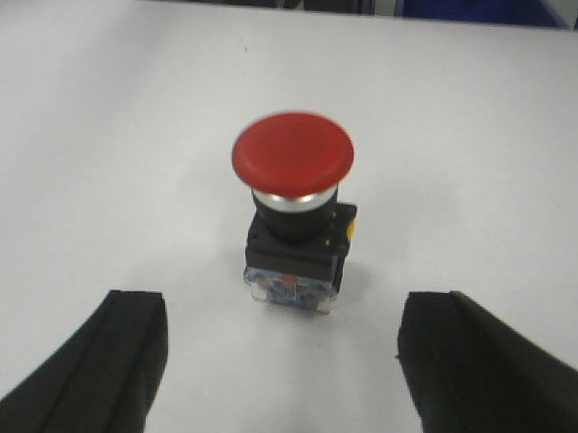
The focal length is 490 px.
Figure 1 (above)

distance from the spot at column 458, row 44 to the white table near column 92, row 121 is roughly 9.5 in
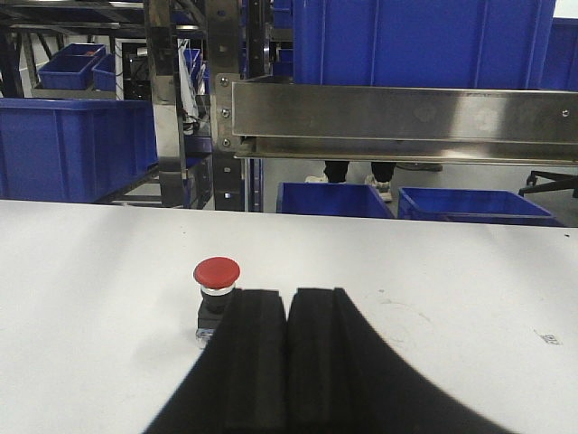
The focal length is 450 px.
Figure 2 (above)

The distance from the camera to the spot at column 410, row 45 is 22.9 in.
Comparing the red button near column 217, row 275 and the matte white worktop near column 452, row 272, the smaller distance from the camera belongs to the red button.
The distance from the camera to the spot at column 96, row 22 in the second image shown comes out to 45.3 in.
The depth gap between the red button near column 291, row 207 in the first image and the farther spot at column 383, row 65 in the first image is 7.2 in.
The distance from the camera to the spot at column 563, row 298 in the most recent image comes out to 17.9 in.
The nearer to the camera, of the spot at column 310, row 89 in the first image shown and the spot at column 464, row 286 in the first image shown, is the spot at column 464, row 286 in the first image shown.
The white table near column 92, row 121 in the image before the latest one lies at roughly 11.1 in from the camera.
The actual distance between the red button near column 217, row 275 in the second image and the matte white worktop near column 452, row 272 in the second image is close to 10.8 in.
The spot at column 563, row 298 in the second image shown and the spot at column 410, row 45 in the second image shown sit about 13.8 in from each other.
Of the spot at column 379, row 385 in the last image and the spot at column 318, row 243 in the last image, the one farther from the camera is the spot at column 318, row 243 in the last image.
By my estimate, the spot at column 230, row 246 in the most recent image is 21.0 in from the camera.
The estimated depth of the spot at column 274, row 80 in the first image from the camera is 12.0 in.
